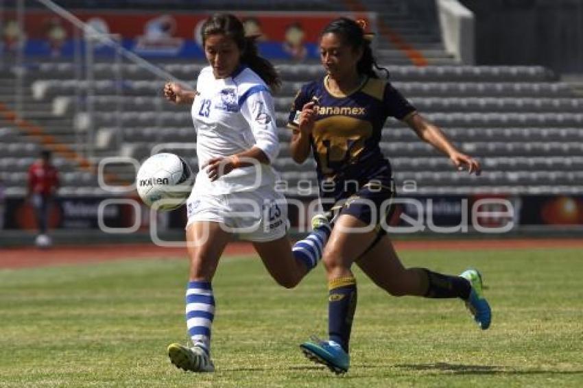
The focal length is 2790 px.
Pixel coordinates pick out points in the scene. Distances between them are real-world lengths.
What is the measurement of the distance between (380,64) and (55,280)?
31.4 meters

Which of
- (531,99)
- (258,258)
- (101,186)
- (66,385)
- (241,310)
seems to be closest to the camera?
(66,385)

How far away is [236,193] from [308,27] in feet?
167

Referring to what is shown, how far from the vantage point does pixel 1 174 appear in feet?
205

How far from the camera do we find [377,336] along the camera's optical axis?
2169 centimetres

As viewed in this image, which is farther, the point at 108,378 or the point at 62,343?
the point at 62,343

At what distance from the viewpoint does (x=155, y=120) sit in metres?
66.2

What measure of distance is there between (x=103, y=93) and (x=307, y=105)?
46141 millimetres

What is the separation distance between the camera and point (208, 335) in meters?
16.8

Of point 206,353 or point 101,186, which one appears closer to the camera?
point 206,353

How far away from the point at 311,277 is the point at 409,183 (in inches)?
1009

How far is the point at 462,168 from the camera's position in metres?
15.9

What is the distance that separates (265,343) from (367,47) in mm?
4196

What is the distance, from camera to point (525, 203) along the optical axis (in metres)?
61.2

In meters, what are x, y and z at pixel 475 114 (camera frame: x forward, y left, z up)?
(69.50, -4.58, 1.97)

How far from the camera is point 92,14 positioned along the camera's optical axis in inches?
2576

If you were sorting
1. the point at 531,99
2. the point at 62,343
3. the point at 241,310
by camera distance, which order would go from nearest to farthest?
the point at 62,343
the point at 241,310
the point at 531,99

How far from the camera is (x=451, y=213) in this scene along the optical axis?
60.6m

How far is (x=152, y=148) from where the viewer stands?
63.4 metres

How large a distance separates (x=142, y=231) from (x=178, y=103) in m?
40.1

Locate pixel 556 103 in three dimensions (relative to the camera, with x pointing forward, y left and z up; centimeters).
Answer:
(7081, -672, 230)

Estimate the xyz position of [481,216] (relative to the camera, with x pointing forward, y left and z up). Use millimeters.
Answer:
(60469, -4105, -497)

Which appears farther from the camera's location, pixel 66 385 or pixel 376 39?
pixel 376 39
